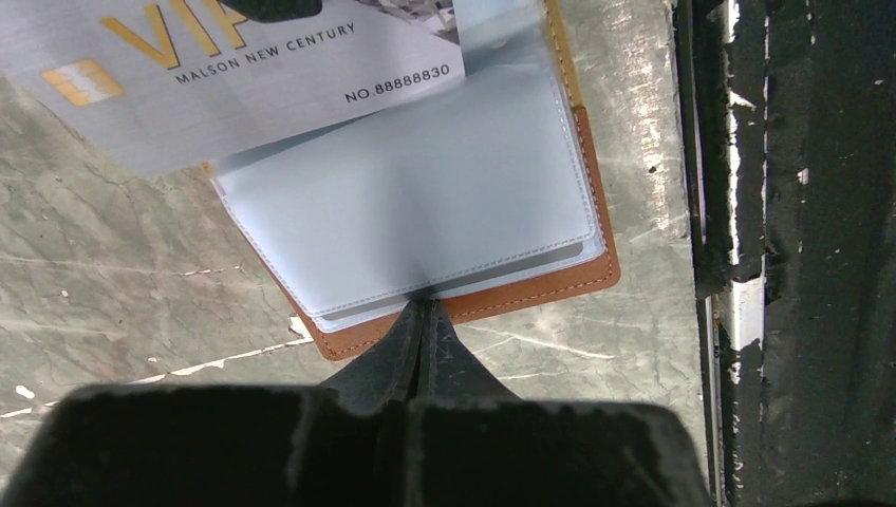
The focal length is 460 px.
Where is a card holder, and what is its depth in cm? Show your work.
Position in the image: (433, 200)
Endpoints: (246, 236), (590, 139)
Apparent size = √((590 − 246)² + (236 − 139)²) = 357 px
Physical size ≈ 9.9 cm
Distance = focal length × physical size ÷ apparent size = 460 × 9.9 ÷ 357 = 12.8 cm
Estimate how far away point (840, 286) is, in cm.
14.5
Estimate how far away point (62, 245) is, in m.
0.147
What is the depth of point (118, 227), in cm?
14.3
